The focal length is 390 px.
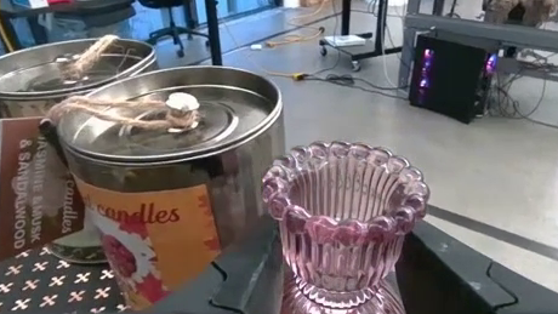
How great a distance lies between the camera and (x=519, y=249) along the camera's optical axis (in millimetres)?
1440

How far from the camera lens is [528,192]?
5.735 ft

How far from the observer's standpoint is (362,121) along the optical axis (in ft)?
7.851

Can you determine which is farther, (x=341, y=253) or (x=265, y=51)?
(x=265, y=51)

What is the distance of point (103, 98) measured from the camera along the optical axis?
14.8cm

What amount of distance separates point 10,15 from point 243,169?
2.066m

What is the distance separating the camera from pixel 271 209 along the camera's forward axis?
0.091 meters

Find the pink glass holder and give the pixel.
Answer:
(345,227)

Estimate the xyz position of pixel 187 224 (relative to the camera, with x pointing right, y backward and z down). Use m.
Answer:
(-0.027, -0.121, 0.021)

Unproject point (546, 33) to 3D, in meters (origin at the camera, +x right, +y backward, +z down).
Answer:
(1.517, -2.119, -0.703)

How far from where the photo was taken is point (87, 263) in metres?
0.198

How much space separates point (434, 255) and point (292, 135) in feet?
7.119

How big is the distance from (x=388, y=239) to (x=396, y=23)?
3.526 metres

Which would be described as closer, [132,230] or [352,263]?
[352,263]

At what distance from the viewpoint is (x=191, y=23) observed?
145.26 inches

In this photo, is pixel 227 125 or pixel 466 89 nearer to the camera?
pixel 227 125

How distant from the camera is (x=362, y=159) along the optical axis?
104 mm

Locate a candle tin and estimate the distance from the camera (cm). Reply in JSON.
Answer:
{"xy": [174, 172], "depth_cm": 11.1}

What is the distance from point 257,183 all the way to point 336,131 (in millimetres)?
2186
